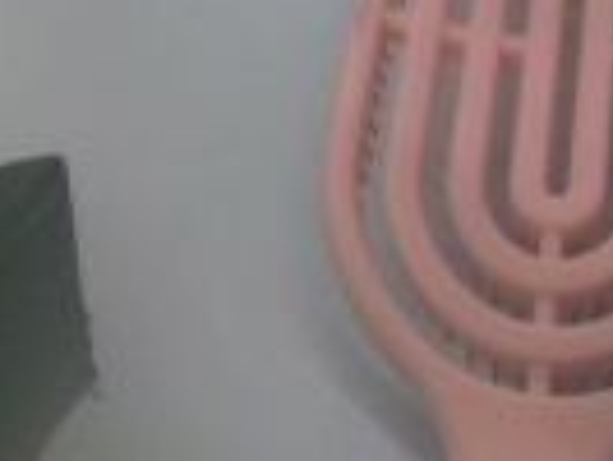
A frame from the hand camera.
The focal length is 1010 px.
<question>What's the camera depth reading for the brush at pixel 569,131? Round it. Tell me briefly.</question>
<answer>Close to 16 cm.</answer>
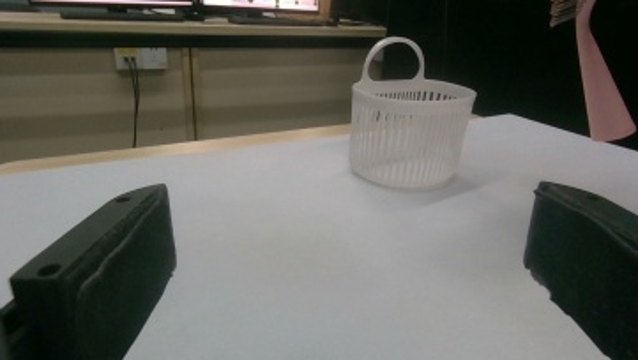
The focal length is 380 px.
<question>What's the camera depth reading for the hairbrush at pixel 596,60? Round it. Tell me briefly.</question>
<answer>Close to 31 cm.</answer>
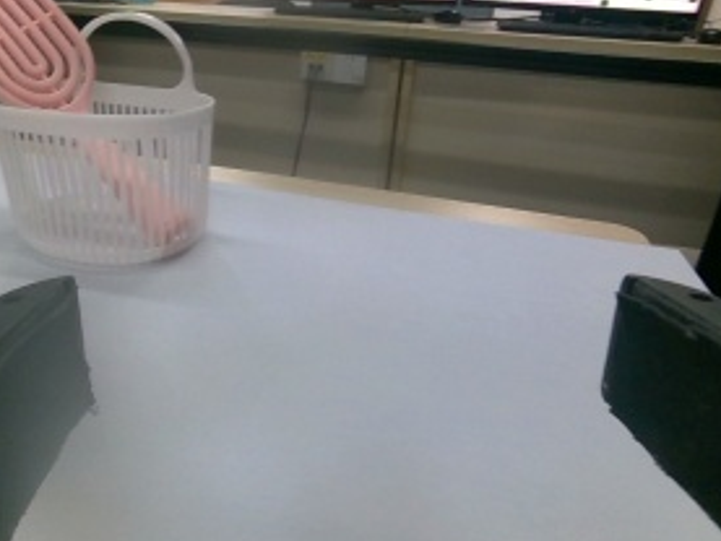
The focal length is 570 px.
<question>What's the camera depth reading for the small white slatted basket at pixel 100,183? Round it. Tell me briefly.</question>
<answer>Close to 30 cm.</answer>
